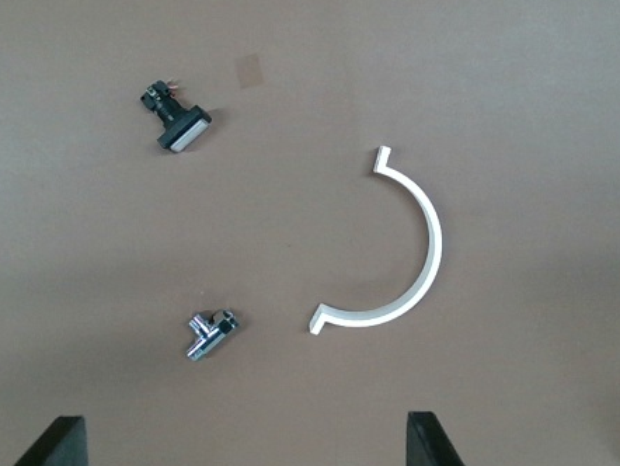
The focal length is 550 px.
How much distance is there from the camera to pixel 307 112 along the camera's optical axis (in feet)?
1.729

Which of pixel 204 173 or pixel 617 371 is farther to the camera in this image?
pixel 617 371

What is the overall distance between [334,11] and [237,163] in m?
0.172

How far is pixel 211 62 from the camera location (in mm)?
518

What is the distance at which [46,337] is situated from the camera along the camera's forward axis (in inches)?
21.80

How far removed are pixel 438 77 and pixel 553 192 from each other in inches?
6.29

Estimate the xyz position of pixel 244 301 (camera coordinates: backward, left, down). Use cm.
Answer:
(-55.2, 6.7, 6.9)

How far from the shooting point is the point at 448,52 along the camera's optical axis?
0.521 meters

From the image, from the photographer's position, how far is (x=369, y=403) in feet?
1.869

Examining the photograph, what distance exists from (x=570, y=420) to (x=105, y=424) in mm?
485

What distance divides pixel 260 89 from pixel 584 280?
14.69 inches

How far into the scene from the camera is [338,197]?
21.22 inches

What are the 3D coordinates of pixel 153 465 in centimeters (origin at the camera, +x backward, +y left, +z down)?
(-57.5, 16.7, 24.8)

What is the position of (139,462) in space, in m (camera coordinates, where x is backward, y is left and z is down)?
(-0.575, 0.182, 0.245)

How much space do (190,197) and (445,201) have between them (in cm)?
25.2

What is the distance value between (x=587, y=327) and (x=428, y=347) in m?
0.160

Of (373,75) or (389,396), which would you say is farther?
(389,396)

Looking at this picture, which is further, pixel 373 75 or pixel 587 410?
pixel 587 410

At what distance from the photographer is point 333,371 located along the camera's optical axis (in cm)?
56.4

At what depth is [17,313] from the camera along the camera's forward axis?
55.0 cm

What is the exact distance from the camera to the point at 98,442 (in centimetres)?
57.1
